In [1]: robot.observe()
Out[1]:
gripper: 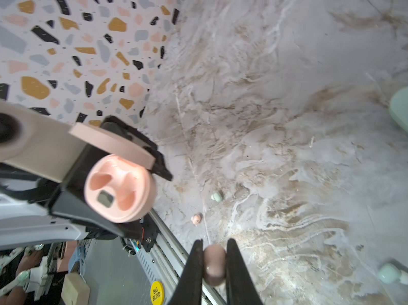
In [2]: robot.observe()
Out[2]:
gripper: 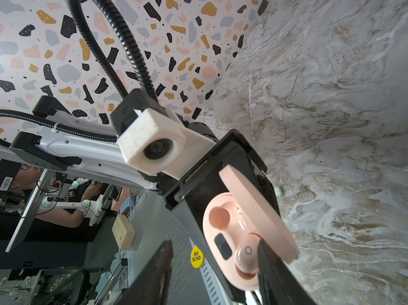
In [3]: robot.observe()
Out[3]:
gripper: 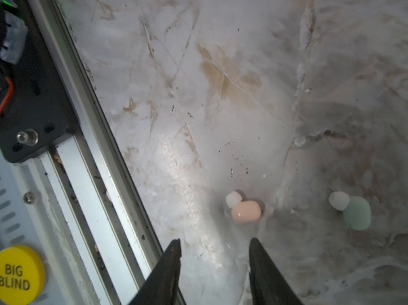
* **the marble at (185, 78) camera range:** 13.9 cm.
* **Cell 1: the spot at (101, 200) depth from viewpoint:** 12.8 cm.
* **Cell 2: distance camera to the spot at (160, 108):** 12.7 cm.
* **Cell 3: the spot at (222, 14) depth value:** 13.2 cm.
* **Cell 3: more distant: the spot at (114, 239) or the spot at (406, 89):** The spot at (114, 239).
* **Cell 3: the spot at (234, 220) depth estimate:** 13.6 cm.
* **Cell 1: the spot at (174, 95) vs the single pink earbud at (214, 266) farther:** The spot at (174, 95).
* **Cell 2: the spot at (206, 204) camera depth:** 14.8 cm.
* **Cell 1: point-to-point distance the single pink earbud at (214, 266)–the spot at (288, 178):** 24.3 cm.
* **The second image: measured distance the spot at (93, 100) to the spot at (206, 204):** 68.7 cm.
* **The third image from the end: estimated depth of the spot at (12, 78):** 52.8 cm.
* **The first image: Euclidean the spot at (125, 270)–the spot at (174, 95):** 54.3 cm.
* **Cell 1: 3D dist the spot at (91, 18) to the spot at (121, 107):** 27.7 cm.
